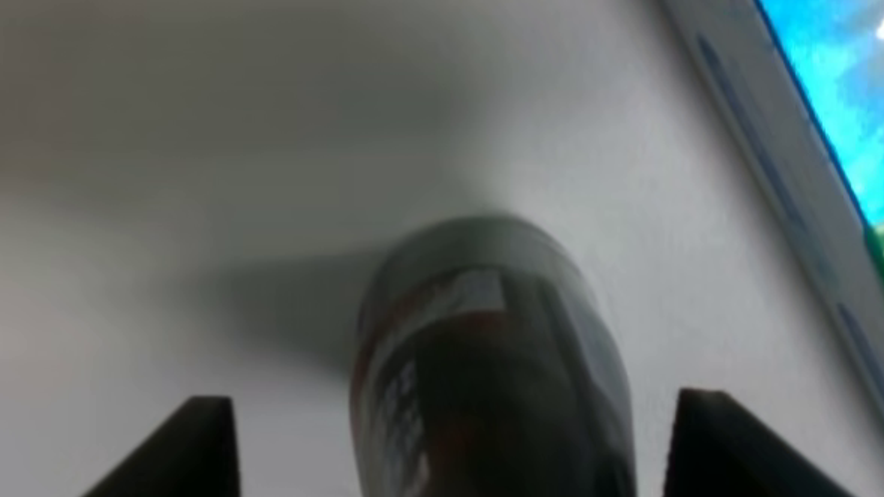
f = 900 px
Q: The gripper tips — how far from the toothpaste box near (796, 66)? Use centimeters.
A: Around 7.1 centimeters.
